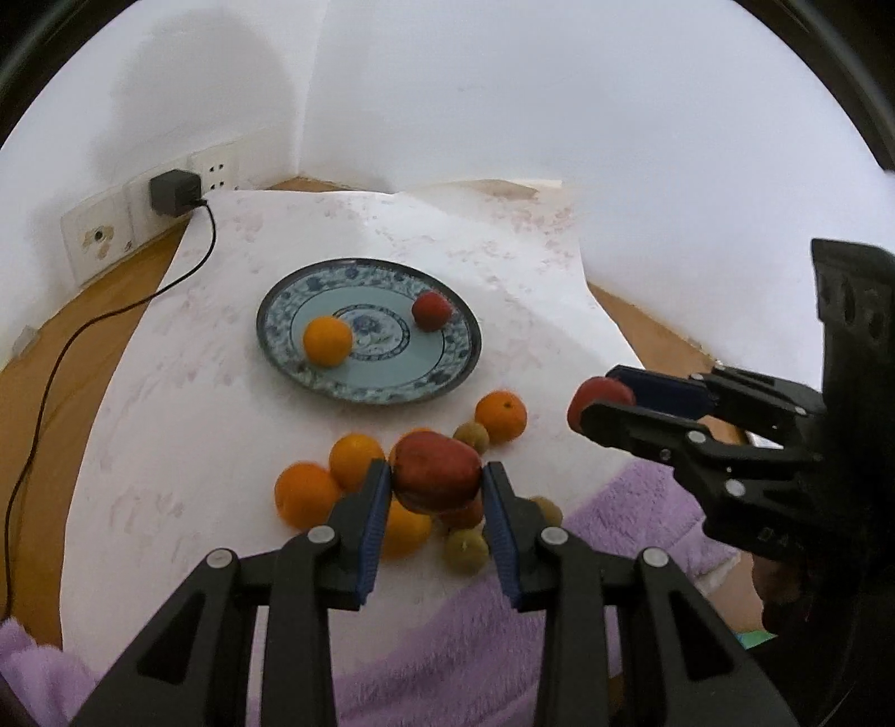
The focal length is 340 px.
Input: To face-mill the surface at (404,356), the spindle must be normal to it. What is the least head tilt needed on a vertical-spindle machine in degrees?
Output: 2
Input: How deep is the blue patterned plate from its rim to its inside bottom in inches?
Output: 0.6
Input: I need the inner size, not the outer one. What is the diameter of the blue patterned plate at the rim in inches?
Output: 6.4
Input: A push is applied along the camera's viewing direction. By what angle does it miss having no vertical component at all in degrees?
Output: 43
